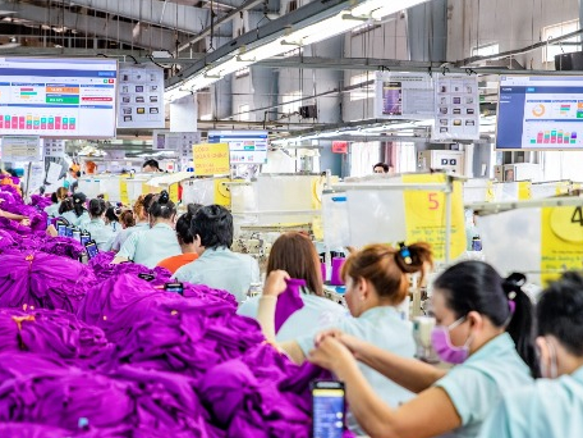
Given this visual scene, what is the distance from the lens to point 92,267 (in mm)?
6617

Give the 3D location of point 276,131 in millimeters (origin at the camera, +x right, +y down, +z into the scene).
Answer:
(-379, -2255, 27646)

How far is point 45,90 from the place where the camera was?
11.0 m

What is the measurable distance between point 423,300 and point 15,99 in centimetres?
519

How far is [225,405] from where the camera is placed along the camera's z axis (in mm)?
2542

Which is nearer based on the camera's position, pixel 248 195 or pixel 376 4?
pixel 376 4

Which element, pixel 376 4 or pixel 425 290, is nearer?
pixel 376 4

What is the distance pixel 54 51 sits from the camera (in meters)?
12.0

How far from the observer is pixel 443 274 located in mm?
3052

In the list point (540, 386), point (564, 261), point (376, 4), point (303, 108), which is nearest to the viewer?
point (540, 386)

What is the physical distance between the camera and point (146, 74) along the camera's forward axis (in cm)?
1274

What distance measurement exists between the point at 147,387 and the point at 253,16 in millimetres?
23273

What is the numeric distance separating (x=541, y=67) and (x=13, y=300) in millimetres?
16297

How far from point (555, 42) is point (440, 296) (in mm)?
12884

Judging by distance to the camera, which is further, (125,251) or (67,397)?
(125,251)

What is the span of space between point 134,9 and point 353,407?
21975 millimetres

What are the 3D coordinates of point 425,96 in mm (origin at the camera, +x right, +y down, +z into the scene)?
(1628, -1488, 13075)

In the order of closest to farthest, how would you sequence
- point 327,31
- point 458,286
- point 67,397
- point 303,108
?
point 67,397
point 458,286
point 327,31
point 303,108

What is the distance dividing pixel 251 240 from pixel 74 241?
1.66m

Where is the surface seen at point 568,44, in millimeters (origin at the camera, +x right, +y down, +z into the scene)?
(4148, -2615, 16075)

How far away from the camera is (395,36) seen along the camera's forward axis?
78.4 feet

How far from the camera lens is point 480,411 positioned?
2774 mm

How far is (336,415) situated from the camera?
2.47m
